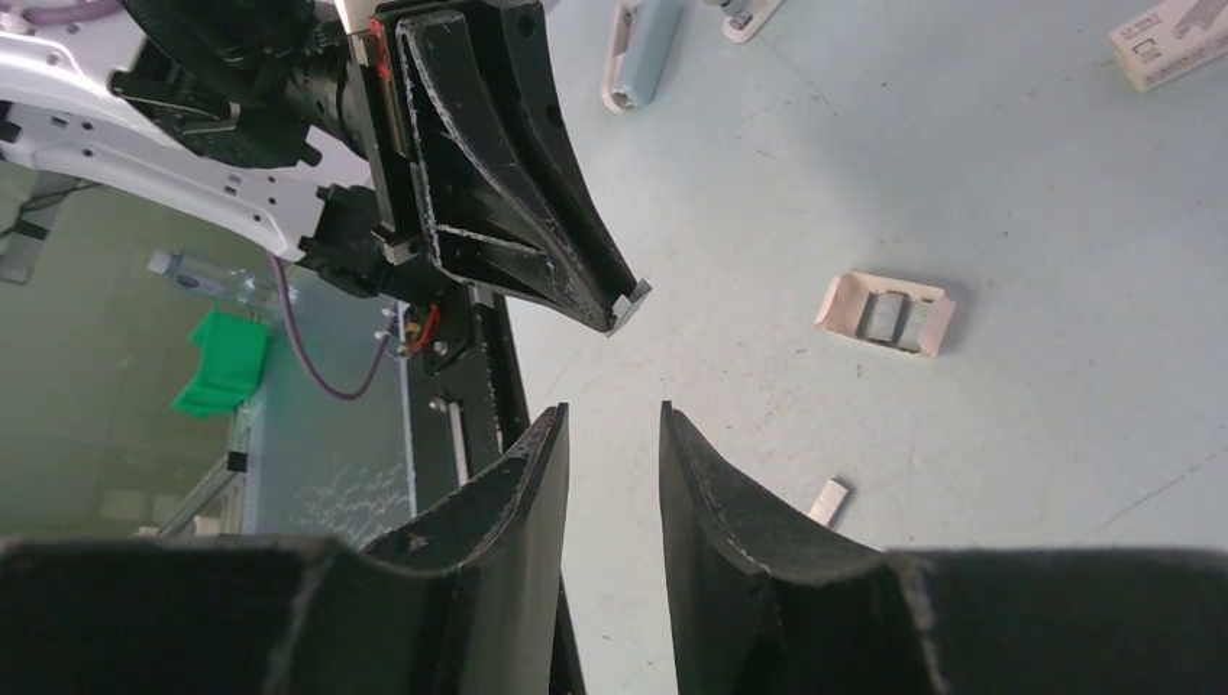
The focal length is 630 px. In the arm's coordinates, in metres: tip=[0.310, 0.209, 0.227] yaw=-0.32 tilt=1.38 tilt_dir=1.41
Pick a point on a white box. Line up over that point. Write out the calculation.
White box: at (1166, 44)
Spot straight below the gripper: (900, 525)
Offset right in the picture: about 0.155 m
Offset up in the picture: about 0.186 m
Picture right, in the arm's axes = (cos(yaw), sin(yaw)) = (cos(-0.32), sin(-0.32)) = (0.949, -0.315)
Picture up, in the arm's axes = (-sin(yaw), cos(yaw)) = (0.315, 0.949)
Move = offset right * picture right + offset up * picture up = 0.155 * (0.949, -0.315) + 0.186 * (0.315, 0.949) = (0.206, 0.128) m
New position = tip + move = (0.310, 0.209) + (0.206, 0.128) = (0.516, 0.337) m
Distance to move = sqrt(0.206^2 + 0.128^2) = 0.243 m
Lined up before the move (within 0.02 m)? 0.243 >= 0.02, so no
